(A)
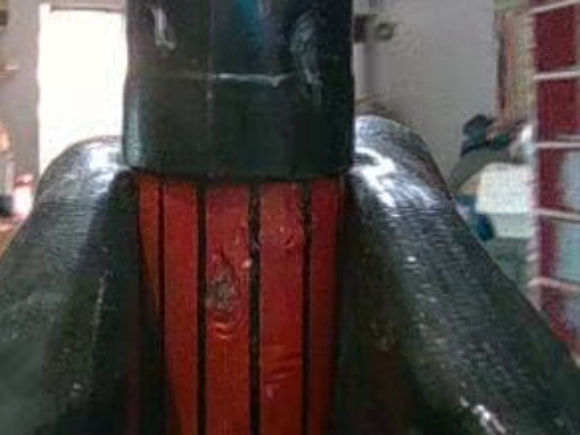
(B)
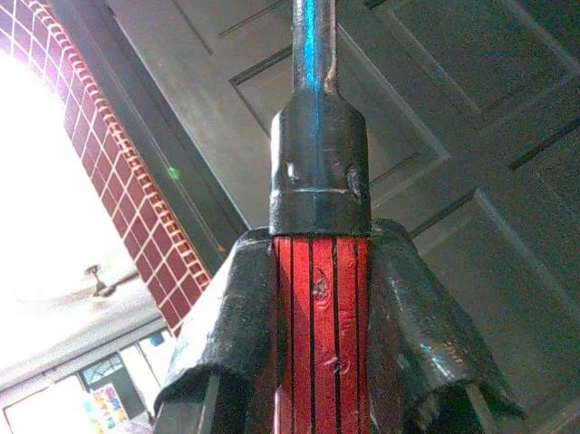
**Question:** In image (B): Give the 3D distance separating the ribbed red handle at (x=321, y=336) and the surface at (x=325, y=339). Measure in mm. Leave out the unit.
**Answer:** 1

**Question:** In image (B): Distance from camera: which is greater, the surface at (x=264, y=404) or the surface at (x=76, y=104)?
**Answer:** surface at (x=76, y=104)

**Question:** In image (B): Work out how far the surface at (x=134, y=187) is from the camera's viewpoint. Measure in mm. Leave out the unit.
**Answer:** 629

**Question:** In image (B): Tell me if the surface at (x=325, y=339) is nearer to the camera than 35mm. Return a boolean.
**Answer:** False

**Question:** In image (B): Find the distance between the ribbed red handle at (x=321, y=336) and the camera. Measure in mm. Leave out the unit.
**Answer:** 77

